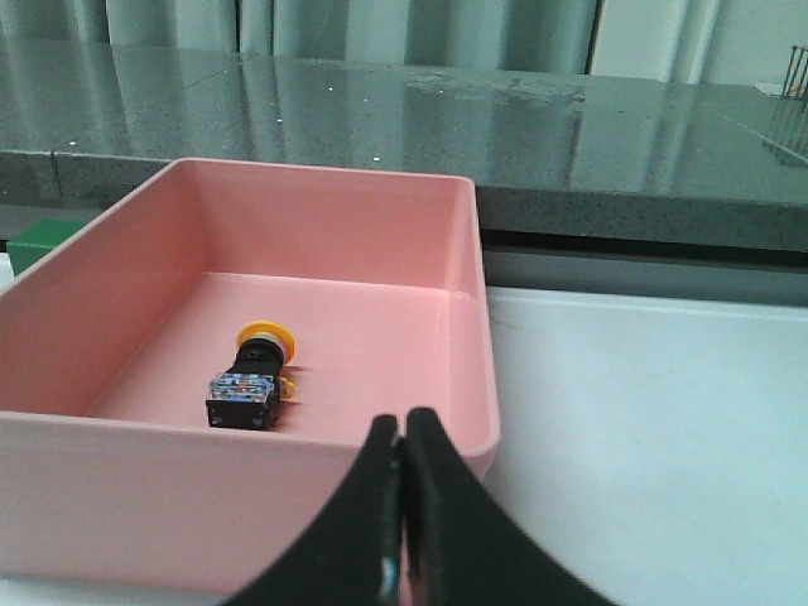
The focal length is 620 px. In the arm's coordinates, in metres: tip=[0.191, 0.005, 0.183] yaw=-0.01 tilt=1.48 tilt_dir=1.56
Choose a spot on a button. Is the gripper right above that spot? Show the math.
Button: pixel (254, 371)
Spot straight below the gripper: below the image
Offset right in the image ≈ -0.084 m
Offset up in the image ≈ 0.224 m
Image right, in the arm's axes = (cos(yaw), sin(yaw)) = (cos(-0.01), sin(-0.01)) = (1.000, -0.010)
Image up, in the arm's axes = (-sin(yaw), cos(yaw)) = (0.010, 1.000)
Move = offset right · image right + offset up · image up = -0.084 · (1.000, -0.010) + 0.224 · (0.010, 1.000) = (-0.082, 0.225) m
Target = tip + move = (0.191, 0.005) + (-0.082, 0.225) = (0.109, 0.230) m
Distance to move = √((-0.082)² + 0.225²) = 0.239 m
Lined up (within 0.02 m)? 0.239 ≥ 0.02, so no
